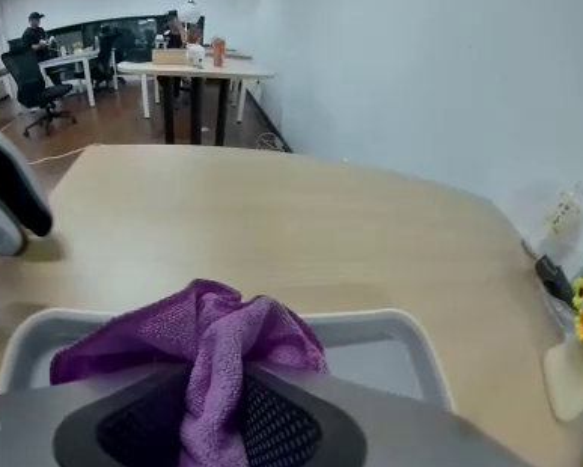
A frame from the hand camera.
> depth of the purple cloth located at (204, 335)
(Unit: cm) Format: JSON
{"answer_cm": 8.6}
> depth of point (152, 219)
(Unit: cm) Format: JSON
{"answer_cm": 18.9}
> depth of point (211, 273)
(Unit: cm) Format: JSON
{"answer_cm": 17.0}
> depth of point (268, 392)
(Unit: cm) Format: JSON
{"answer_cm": 7.3}
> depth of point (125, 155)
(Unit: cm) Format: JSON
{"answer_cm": 25.3}
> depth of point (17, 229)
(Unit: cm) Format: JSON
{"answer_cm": 7.4}
